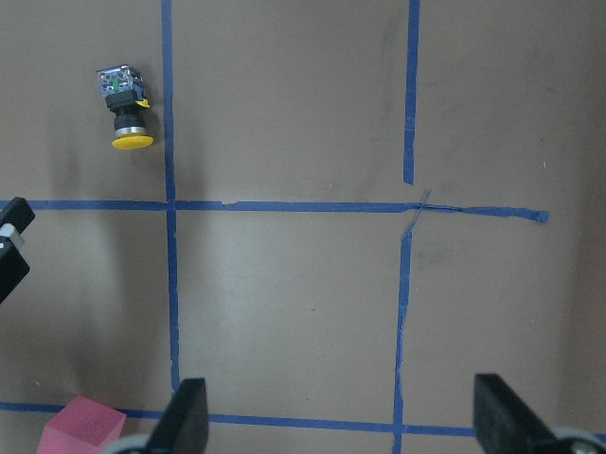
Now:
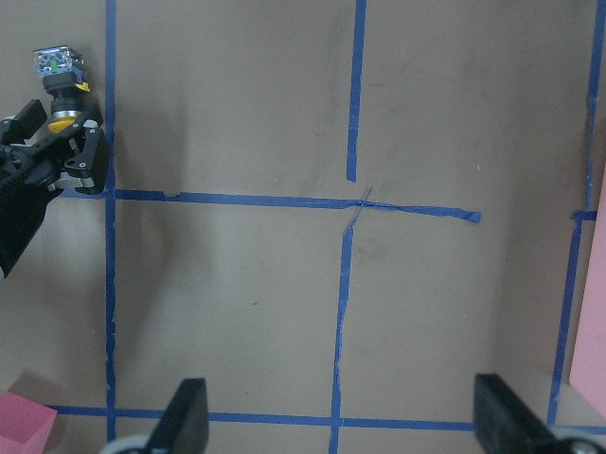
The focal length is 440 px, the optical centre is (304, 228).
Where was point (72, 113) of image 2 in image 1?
[134, 130]
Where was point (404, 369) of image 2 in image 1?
[469, 376]
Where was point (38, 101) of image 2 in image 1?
[102, 120]
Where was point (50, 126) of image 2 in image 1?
[114, 142]
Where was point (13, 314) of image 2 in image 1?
[84, 322]
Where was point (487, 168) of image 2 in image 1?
[553, 165]
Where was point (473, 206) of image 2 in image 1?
[540, 205]
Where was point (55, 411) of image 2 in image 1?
[124, 415]
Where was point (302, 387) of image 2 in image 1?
[363, 393]
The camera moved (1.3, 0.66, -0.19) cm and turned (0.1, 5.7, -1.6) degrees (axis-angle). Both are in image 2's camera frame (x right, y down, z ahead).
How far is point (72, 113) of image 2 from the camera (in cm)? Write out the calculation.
In image 1: (134, 130)
Lens distortion: small
Corrected for the turn = (134, 130) rotated by (-0.1, -5.7, 1.6) degrees = (85, 121)
Disparity in x = 85 - 72 = 13 px
Pixels from centre = 85 - 304 = -219 px
Depth = (focal length · move right - pixels from centre · move ahead) / disparity = (440 · 1.3 - (-219) · (-0.19)) / 13 = (572 - 41.61) / 13 = 530.39 / 13 = 40.8 cm
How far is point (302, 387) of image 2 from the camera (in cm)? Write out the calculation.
In image 1: (363, 393)
Lens distortion: small
Corrected for the turn = (363, 393) rotated by (-0.1, -5.7, 1.6) degrees = (314, 394)
Disparity in x = 314 - 302 = 12 px
Pixels from centre = 314 - 304 = 10 px
Depth = (focal length · move right - pixels from centre · move ahead) / disparity = (440 · 1.3 - 10 · (-0.19)) / 12 = (572 - (-1.9)) / 12 = 573.9 / 12 = 47.8 cm
